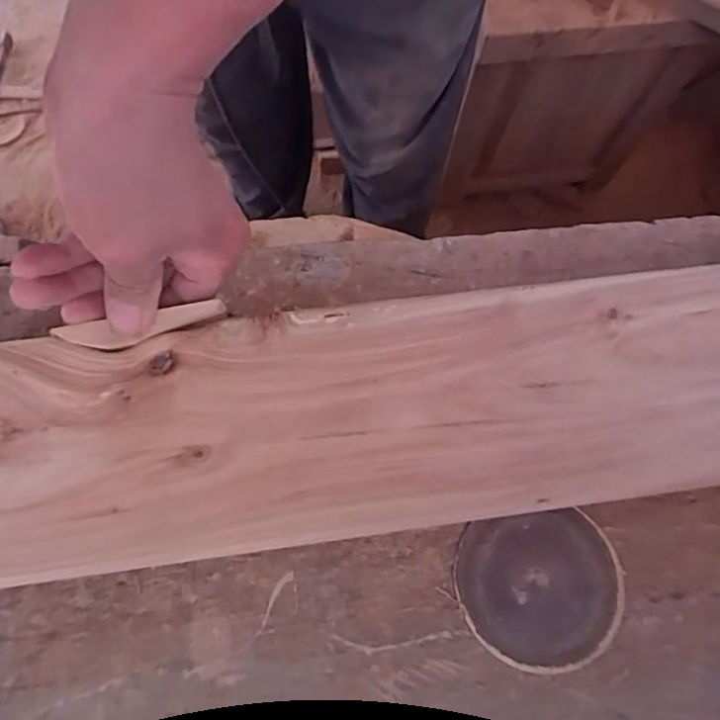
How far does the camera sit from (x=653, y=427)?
0.947 ft

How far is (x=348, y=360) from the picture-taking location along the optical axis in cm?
29.3

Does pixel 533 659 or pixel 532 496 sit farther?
pixel 533 659

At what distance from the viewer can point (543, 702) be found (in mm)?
307

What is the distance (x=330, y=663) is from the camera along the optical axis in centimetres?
31.0

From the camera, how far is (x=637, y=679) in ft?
1.023

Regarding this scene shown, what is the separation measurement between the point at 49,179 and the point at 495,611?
123.6cm

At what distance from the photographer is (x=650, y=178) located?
1450 mm

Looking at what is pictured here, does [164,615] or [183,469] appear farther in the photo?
[164,615]

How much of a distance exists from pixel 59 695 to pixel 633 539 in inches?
13.07

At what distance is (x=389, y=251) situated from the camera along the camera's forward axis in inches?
15.43

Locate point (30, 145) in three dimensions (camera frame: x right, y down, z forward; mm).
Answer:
(-702, -456, 1195)

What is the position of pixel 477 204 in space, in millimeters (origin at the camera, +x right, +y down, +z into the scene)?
(271, -360, 1296)

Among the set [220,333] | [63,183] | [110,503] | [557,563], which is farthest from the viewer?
[557,563]

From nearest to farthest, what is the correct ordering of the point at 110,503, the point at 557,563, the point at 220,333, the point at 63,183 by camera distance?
the point at 63,183 → the point at 110,503 → the point at 220,333 → the point at 557,563

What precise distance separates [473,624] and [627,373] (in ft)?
0.535

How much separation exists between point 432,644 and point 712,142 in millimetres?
1469

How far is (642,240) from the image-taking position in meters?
0.409

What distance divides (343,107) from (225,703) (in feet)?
1.727

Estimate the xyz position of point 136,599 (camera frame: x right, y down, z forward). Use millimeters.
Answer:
(-125, 134, 314)

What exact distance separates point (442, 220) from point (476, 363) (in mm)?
909

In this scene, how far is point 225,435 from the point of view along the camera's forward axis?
27.5 centimetres
